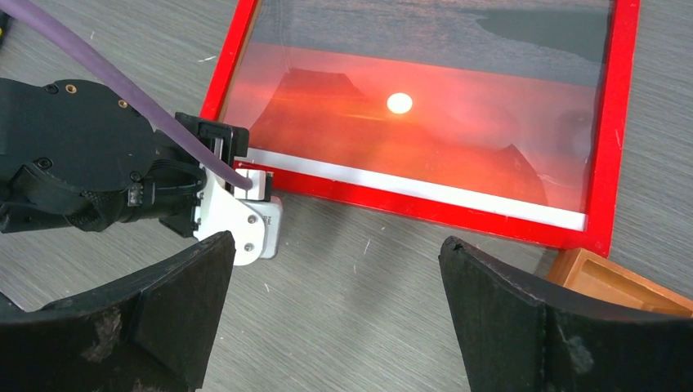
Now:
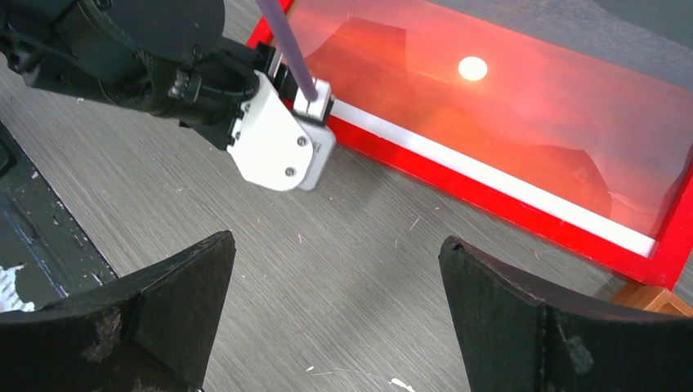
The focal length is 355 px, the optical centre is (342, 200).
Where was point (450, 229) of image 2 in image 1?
[400, 244]
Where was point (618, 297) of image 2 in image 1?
[554, 266]
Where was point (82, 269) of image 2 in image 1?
hidden
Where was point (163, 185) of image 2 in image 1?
[126, 271]
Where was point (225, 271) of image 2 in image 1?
on the gripper
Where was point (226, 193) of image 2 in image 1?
hidden
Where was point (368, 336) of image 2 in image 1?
[351, 362]
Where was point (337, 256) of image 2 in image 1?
[304, 295]
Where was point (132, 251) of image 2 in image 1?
hidden
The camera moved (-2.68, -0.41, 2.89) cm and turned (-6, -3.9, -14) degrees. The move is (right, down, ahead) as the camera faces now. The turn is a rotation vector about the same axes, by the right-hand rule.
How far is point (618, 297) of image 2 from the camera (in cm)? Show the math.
In image 1: (554, 266)
Lens distortion: small
Without the rotation = (554, 266) rotated by (6, 3.9, 14) degrees = (564, 283)
Shift in x = 564 − 618 = -54 px
Pixels from centre = 564 − 342 = 222 px
Depth = (focal length × move right − pixels from centre × move ahead) / shift = (355 × (-2.68) − 222 × 2.89) / (-54) = (-951.4 − 641.58) / (-54) = -1592.98 / (-54) = 29.5 cm
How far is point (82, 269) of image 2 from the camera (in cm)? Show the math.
In image 1: hidden, so can't triangulate
Depth ≈ 39.6 cm
